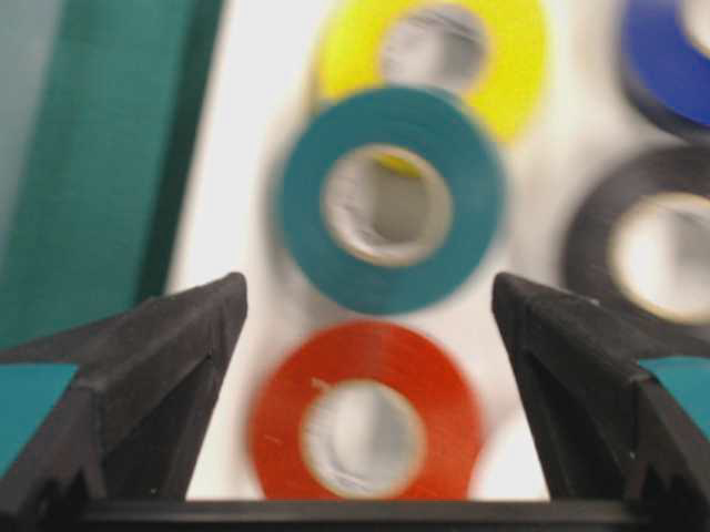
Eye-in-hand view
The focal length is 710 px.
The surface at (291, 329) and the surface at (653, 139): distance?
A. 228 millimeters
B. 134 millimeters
B.

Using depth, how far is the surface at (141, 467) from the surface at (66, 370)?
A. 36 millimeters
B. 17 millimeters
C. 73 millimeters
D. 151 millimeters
A.

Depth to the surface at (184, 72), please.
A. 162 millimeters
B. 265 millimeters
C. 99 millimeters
B.

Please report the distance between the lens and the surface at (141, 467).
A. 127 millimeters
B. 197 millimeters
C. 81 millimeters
A.

